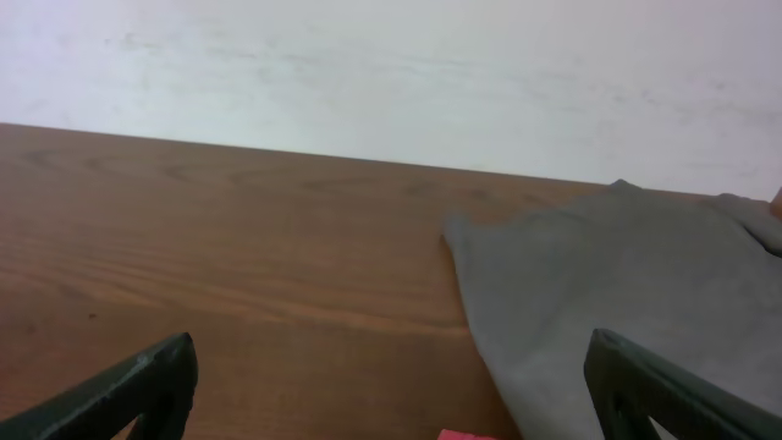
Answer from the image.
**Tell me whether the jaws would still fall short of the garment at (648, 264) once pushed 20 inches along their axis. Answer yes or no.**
No.

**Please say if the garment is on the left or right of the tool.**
right

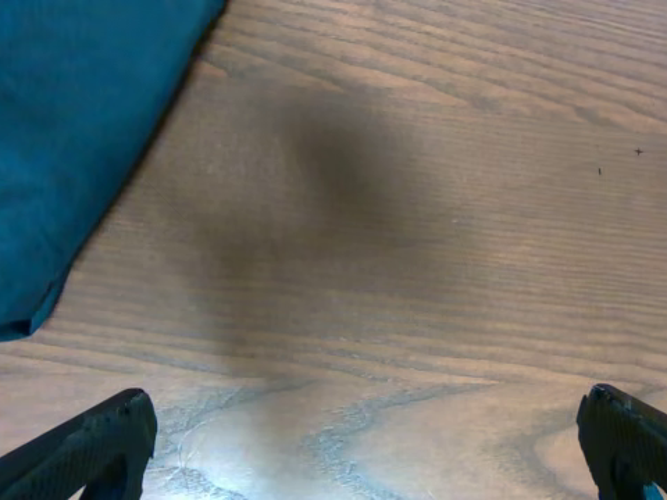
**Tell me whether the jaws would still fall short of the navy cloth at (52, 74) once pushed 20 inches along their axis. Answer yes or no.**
No.

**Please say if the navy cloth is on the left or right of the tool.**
left

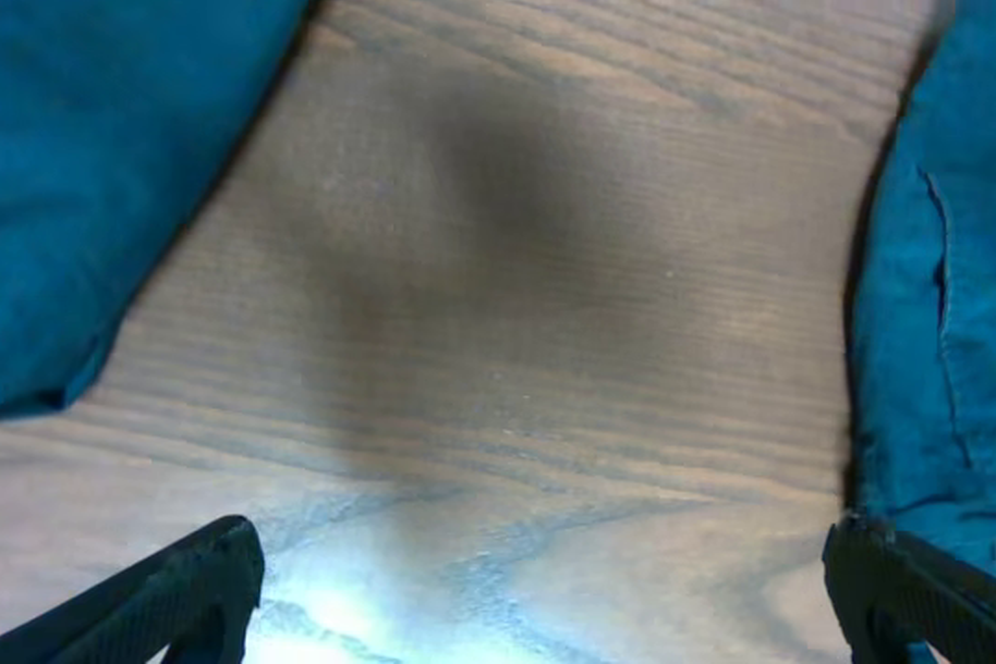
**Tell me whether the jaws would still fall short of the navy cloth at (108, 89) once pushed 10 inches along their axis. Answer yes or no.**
No.

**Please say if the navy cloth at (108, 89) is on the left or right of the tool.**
left

